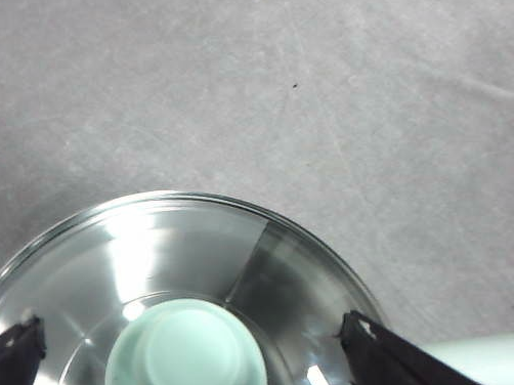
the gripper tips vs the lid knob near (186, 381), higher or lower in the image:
higher
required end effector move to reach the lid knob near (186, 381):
left: 3 millimeters; down: 13 millimeters; back: 5 millimeters
